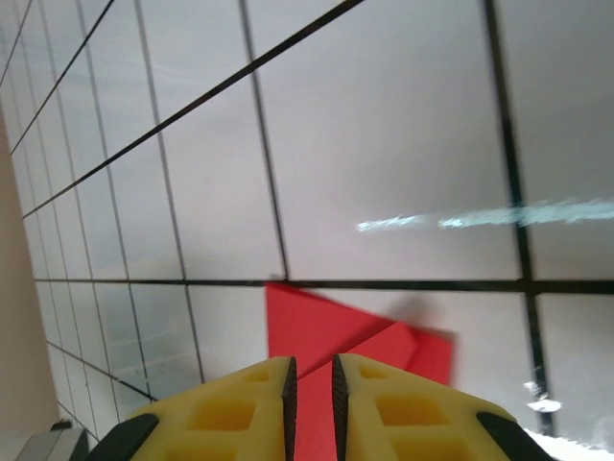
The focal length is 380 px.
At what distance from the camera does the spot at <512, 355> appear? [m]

~0.110 m

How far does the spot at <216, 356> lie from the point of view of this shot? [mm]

~231 mm

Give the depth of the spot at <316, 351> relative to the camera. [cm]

~16.6 cm

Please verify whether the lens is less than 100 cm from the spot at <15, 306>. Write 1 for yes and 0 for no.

1

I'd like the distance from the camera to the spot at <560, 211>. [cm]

~9.7 cm

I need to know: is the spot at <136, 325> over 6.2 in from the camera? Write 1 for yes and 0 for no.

1

